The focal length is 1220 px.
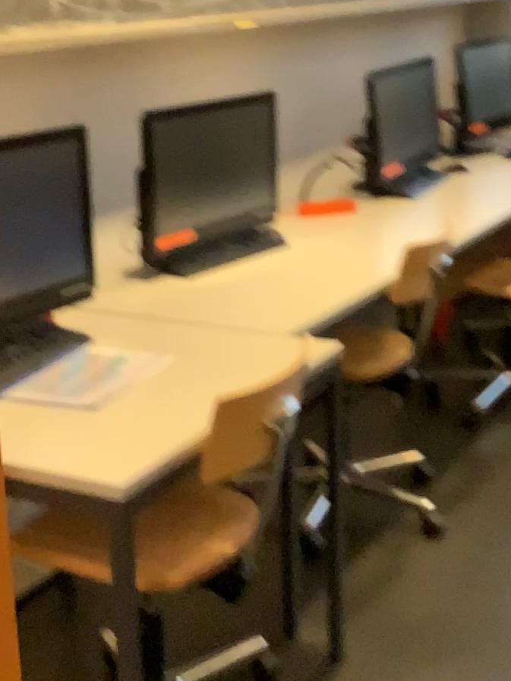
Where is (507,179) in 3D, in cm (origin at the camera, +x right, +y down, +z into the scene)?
(91, -58, 436)

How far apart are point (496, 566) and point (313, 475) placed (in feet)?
2.14

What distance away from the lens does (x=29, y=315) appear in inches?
105

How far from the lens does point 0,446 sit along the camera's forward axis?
2.05 meters

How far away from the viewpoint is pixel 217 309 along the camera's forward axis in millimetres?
2772

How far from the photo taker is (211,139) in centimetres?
334

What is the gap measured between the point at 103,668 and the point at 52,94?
67.5 inches

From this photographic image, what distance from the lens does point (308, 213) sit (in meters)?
3.70

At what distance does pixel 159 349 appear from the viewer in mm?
2482

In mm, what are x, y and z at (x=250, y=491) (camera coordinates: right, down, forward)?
(-8, 307, 2511)

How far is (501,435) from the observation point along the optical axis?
390 centimetres

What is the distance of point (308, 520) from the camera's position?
2.73 meters

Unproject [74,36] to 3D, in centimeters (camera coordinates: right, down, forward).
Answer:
(-46, -77, 308)

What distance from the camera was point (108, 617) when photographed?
6.98 feet
